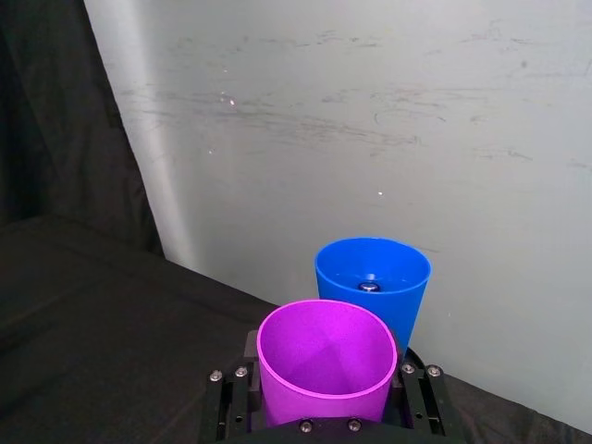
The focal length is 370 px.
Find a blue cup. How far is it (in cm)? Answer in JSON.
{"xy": [379, 275], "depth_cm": 22.9}
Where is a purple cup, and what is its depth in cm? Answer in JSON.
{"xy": [327, 351], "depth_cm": 14.3}
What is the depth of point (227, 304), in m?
0.45
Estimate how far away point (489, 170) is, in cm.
52.4
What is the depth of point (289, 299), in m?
0.90
